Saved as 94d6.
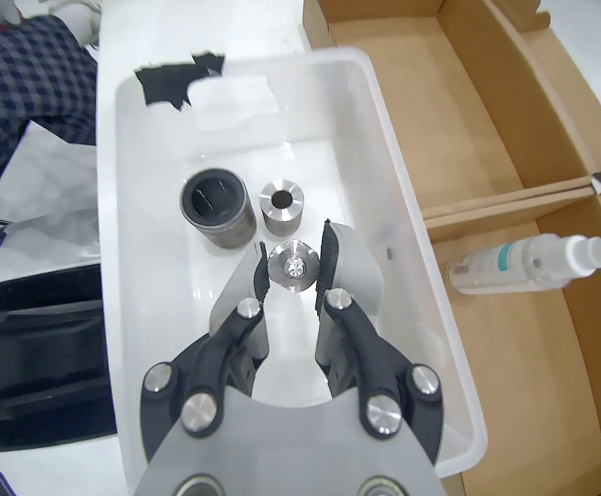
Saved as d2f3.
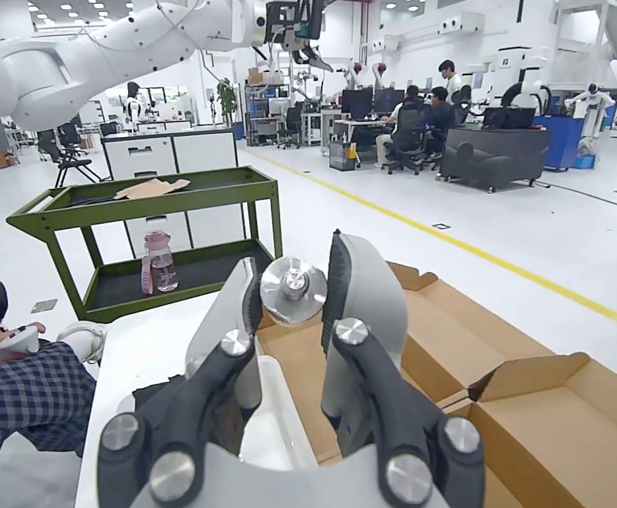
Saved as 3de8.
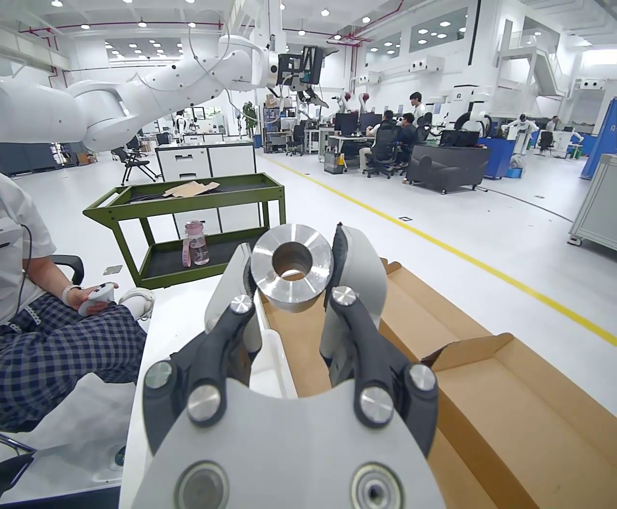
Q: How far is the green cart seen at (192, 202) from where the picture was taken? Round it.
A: Around 85cm.
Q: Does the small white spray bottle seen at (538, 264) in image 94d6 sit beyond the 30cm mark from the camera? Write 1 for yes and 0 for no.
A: 0
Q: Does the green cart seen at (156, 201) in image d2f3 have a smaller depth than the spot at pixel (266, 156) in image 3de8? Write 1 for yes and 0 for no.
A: 1
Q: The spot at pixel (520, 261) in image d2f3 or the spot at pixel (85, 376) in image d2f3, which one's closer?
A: The spot at pixel (85, 376) in image d2f3.
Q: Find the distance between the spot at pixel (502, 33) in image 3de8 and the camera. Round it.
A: Around 484cm.
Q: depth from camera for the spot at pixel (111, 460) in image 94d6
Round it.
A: Around 39cm.
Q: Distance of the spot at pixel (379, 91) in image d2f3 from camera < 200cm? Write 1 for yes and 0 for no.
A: 0
